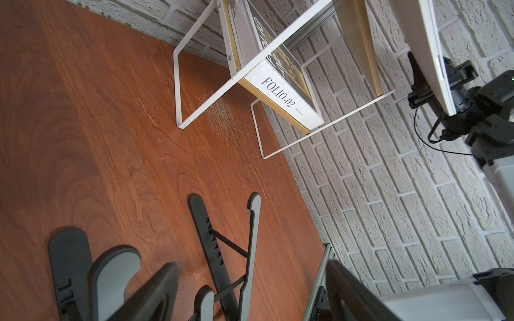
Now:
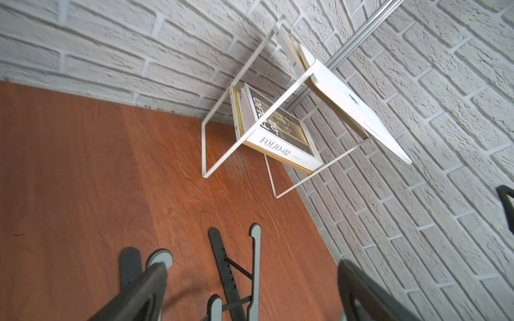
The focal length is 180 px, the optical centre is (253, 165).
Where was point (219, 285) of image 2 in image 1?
[204, 263]
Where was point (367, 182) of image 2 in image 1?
[357, 147]
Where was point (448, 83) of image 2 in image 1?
[469, 40]
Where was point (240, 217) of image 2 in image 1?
[226, 180]
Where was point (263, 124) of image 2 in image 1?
[269, 58]
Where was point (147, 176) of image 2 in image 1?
[91, 118]
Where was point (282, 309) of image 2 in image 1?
[269, 276]
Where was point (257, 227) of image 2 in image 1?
[257, 198]
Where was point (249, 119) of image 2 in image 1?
[249, 47]
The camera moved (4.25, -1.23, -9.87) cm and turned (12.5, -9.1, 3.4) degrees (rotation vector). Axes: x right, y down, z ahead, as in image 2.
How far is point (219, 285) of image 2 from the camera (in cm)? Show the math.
In image 1: (204, 263)
Lens distortion: small, but non-square pixels can throw off triangulation
Depth by eye ~ 36.7 cm
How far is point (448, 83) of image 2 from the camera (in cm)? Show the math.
In image 1: (469, 40)
Lens distortion: small, but non-square pixels can throw off triangulation
Depth by eye ~ 53.1 cm
